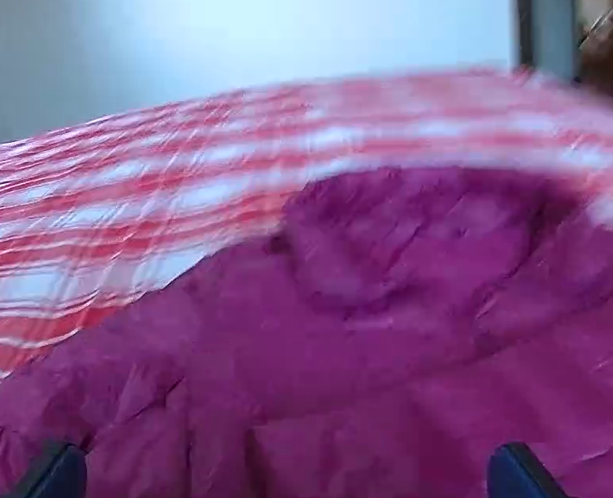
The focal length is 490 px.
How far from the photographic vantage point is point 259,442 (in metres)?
0.203

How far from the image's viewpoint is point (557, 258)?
29.9 centimetres

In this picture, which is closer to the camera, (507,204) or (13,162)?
(507,204)

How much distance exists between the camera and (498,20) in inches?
80.14

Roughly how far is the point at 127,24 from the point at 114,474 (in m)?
2.214

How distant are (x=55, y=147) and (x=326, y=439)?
3.568 ft

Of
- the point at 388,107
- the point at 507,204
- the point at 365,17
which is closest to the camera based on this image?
the point at 507,204

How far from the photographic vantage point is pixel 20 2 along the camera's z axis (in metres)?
1.807

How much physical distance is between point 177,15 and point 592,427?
2213 millimetres

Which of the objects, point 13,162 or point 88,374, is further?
point 13,162

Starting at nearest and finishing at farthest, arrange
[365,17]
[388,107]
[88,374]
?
[88,374] → [388,107] → [365,17]

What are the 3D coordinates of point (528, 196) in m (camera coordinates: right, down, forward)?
(0.178, -0.046, 0.360)

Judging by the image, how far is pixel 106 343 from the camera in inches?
10.28

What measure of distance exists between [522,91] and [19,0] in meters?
2.200

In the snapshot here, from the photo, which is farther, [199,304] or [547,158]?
[547,158]

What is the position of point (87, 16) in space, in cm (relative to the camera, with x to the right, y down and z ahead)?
(-98.8, -110.8, 190.0)

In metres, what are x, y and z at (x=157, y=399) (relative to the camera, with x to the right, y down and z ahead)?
(-0.076, 0.076, 0.230)

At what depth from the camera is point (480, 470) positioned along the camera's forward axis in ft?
0.600

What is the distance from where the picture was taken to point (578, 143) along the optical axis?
603mm

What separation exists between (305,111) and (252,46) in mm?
1337

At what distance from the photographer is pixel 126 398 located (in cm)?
23.0

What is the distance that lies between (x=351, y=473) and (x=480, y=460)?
0.058 metres

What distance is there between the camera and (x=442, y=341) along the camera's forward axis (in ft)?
0.886
